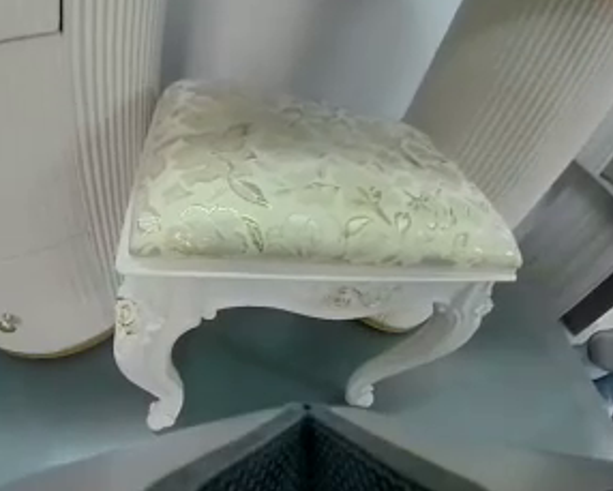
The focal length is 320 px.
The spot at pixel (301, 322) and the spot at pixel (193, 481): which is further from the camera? the spot at pixel (301, 322)
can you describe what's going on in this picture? a white stool with carved, curved legs and a pale floral cushion stands on a grey-green floor. there's white furniture with ribbed sides around it, and the dark tip of a gripper pokes in at the bottom.
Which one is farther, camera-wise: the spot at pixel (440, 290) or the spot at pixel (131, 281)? the spot at pixel (440, 290)
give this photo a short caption an ornate white stool with a padded seat, tucked in among pale ribbed furniture.
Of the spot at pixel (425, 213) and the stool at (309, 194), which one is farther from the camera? the spot at pixel (425, 213)
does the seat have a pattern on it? yes, it has a floral and leafy pattern.
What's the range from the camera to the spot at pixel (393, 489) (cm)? 6.6 cm
